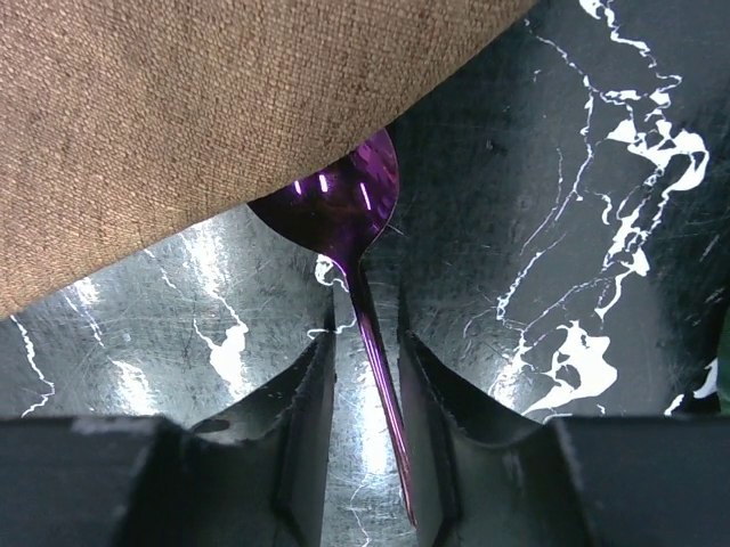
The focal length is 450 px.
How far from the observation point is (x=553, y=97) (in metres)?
0.108

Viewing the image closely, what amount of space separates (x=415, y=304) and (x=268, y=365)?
57 mm

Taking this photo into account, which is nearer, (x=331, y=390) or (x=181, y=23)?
(x=181, y=23)

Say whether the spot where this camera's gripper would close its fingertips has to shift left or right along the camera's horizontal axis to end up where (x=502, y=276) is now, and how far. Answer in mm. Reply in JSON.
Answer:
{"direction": "right", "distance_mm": 43}

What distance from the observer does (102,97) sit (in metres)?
0.091

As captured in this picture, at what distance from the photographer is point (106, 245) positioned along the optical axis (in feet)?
0.342

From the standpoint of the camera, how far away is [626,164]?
118 millimetres

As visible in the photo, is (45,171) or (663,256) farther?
(663,256)

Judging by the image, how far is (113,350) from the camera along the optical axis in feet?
0.502

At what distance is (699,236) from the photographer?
13.0 centimetres

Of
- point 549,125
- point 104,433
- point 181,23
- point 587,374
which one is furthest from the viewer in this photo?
point 587,374

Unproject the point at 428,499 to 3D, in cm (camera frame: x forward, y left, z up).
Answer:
(6.8, -0.9, -3.4)

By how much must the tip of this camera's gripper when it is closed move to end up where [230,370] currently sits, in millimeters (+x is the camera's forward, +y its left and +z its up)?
(10, 48, -14)

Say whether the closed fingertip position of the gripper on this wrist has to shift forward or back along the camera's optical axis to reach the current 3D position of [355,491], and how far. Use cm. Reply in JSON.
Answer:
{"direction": "forward", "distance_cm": 5.3}

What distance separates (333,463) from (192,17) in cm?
16.8

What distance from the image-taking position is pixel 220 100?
85mm

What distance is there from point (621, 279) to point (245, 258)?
0.380 ft

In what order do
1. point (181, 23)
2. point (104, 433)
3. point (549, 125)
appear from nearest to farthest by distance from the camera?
point (104, 433)
point (181, 23)
point (549, 125)

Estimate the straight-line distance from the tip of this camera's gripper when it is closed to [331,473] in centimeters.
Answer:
8.1

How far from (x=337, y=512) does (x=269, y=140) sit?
18.7cm

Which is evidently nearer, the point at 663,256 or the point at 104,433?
the point at 104,433

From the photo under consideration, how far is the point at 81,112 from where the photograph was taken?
0.306 feet

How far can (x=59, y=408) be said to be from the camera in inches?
6.67

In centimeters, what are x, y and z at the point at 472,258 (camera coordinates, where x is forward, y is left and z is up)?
(13.4, -3.1, 0.6)

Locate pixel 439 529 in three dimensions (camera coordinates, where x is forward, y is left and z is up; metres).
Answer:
(0.070, -0.011, -0.040)

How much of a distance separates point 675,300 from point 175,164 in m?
0.151

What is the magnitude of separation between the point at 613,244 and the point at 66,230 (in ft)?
0.476
